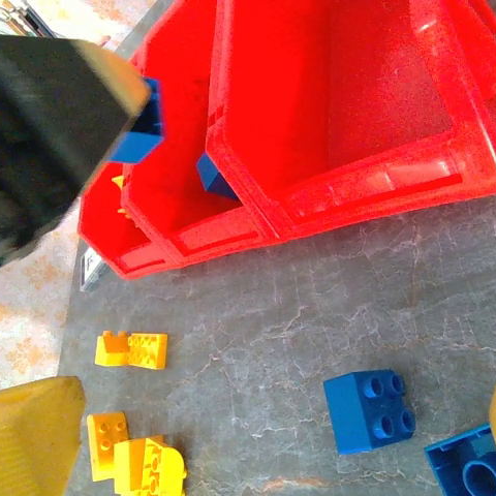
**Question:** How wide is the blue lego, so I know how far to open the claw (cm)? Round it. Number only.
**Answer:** 3

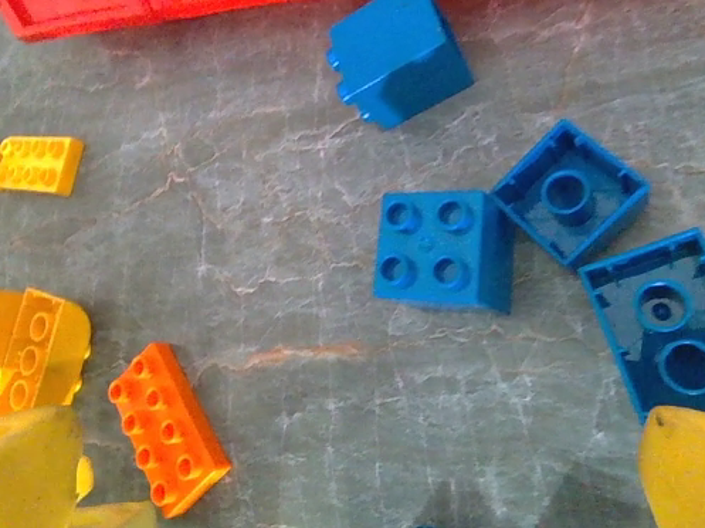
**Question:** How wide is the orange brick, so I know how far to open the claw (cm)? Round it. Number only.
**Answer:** 3

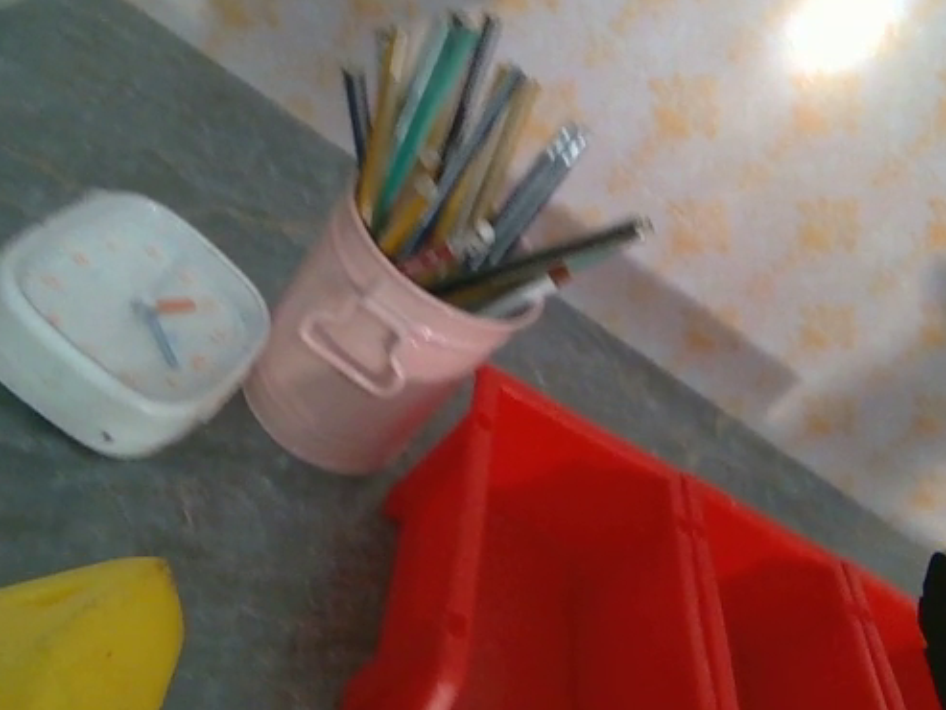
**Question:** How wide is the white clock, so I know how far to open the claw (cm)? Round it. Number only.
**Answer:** 9

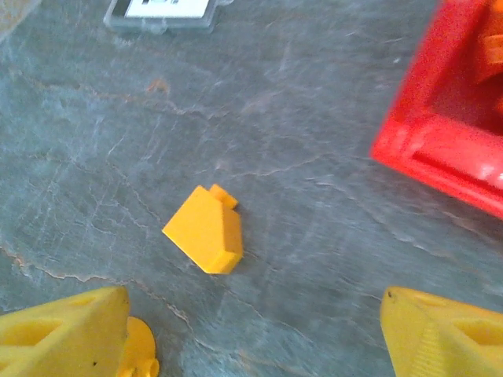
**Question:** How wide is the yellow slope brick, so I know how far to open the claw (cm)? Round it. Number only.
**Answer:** 4

